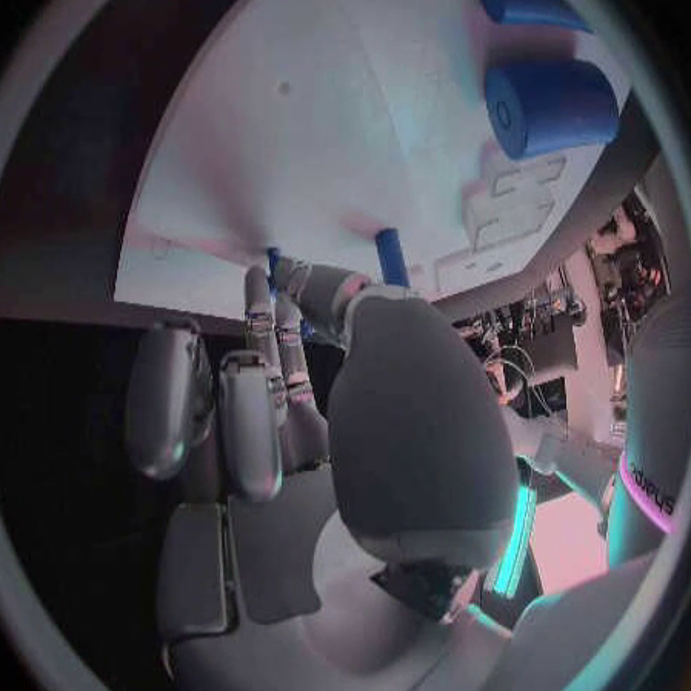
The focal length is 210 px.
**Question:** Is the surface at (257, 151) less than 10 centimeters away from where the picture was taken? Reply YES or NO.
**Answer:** YES

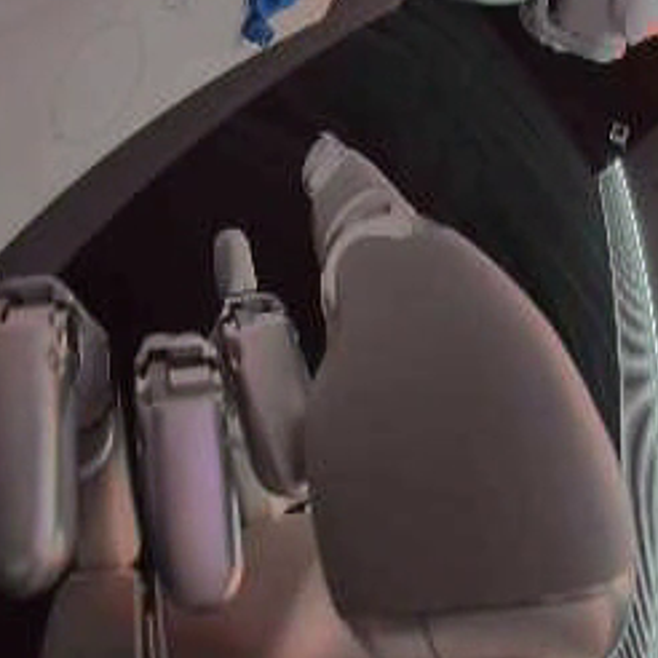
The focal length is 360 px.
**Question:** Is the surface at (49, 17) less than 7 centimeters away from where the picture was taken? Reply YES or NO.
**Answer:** NO

